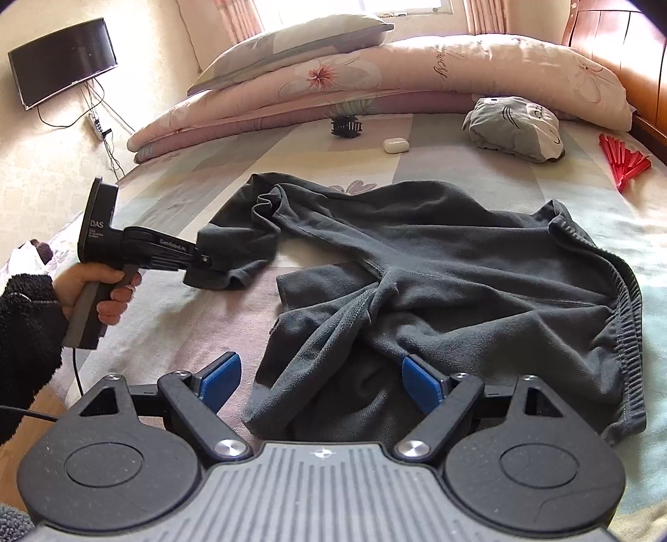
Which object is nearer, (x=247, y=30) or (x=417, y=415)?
(x=417, y=415)

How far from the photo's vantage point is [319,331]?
0.226 m

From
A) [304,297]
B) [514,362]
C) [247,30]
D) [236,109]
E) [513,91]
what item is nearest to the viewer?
[514,362]

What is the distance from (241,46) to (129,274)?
0.963 metres

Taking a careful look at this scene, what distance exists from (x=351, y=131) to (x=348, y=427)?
2.183ft

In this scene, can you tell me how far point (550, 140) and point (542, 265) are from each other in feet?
1.089

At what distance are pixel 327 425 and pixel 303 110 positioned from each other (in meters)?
0.897

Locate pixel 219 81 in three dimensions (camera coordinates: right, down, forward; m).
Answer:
(-0.360, -0.709, 0.859)

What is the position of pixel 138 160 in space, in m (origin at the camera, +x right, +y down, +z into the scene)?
(-0.904, -0.617, 1.231)

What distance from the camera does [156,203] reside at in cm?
68.6

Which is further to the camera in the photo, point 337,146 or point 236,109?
point 236,109

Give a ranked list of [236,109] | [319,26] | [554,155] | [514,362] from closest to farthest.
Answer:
1. [514,362]
2. [554,155]
3. [319,26]
4. [236,109]

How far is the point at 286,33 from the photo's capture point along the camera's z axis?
73.2 cm

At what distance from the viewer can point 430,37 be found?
0.648 metres

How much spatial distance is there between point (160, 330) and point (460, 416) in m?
0.368

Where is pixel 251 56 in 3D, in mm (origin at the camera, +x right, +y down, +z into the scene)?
(-237, -749, 788)

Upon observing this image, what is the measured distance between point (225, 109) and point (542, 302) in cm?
105.5

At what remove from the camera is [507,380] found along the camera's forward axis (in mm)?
178

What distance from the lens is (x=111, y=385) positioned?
0.070 m

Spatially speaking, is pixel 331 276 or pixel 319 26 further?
pixel 319 26

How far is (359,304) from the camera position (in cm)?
22.4

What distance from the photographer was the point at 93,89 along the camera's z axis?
4.037 feet

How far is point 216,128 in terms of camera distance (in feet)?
3.189
